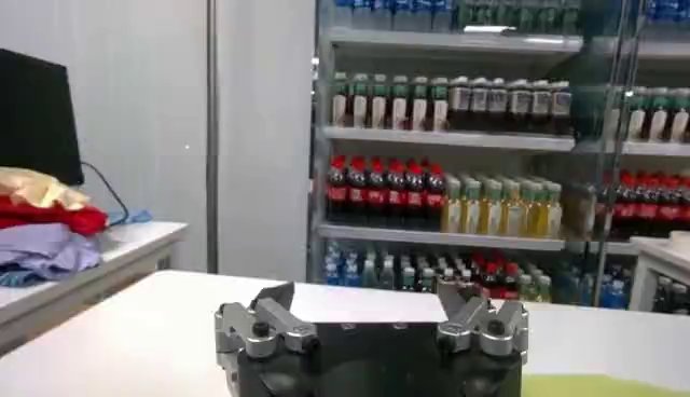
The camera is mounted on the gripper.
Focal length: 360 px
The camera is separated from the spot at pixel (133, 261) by 2.5ft.
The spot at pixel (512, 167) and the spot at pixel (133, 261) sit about 4.9ft from each other.
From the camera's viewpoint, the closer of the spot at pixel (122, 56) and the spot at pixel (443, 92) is the spot at pixel (443, 92).
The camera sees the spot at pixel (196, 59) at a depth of 6.1ft.
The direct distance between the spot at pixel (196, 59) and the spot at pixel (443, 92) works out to 4.3ft.
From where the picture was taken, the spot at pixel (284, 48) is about 5.9ft away.
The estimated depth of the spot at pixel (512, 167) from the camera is 5.3ft.
